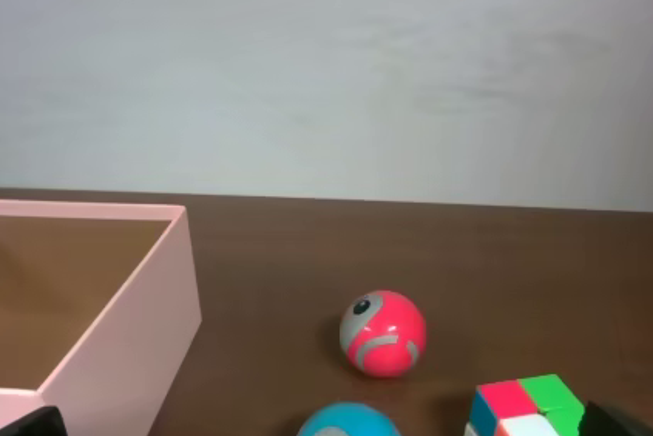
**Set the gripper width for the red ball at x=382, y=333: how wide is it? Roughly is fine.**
approximately 6 centimetres

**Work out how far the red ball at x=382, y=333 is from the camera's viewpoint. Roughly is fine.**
approximately 33 centimetres

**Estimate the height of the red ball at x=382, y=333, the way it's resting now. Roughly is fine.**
approximately 6 centimetres

